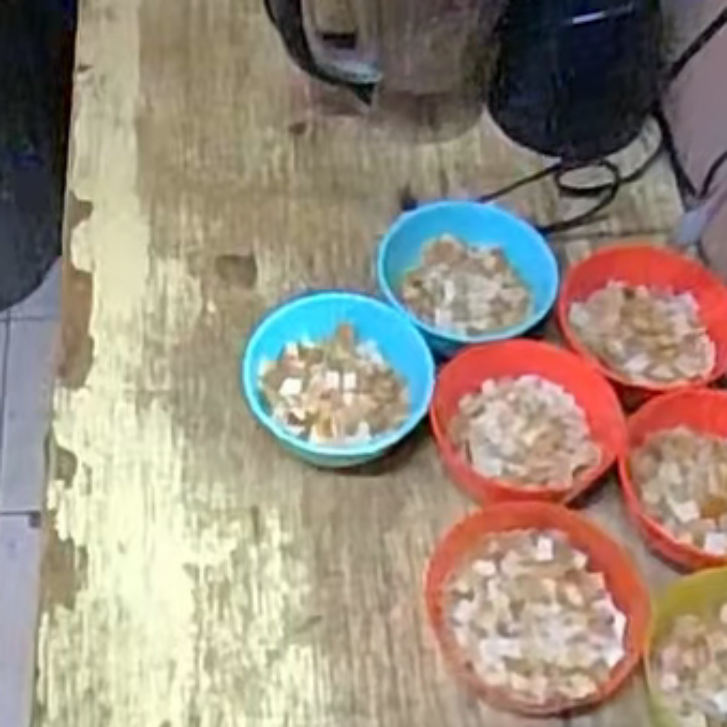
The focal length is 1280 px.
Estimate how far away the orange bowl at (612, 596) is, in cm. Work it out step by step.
Opposite edges: (423, 604), (650, 604)
Real size ≈ 12.7 cm
Size in pixels = 650 - 423 = 227 px
Depth = focal length * real size / size in pixels = 1280 * 12.7 / 227 = 71.6 cm
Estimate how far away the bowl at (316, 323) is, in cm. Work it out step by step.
Opposite edges: (239, 379), (436, 379)
Real size ≈ 12.2 cm
Size in pixels = 436 - 239 = 197 px
Depth = focal length * real size / size in pixels = 1280 * 12.2 / 197 = 79.3 cm
